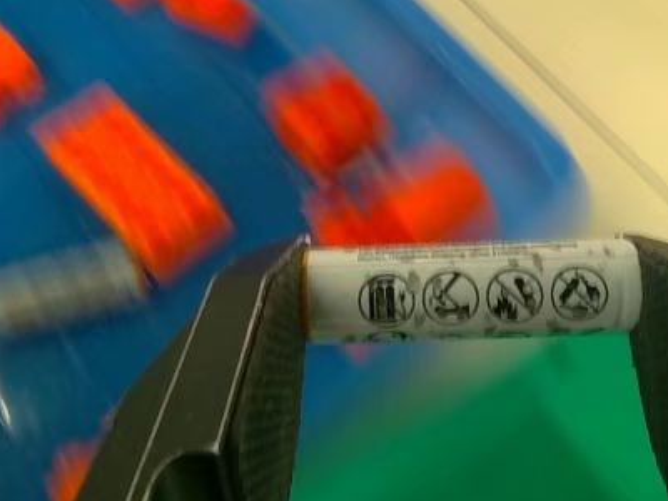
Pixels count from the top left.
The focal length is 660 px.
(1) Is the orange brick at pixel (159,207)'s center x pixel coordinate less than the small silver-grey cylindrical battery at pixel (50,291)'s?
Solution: no
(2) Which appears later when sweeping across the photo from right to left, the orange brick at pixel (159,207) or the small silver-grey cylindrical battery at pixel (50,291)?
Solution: the small silver-grey cylindrical battery
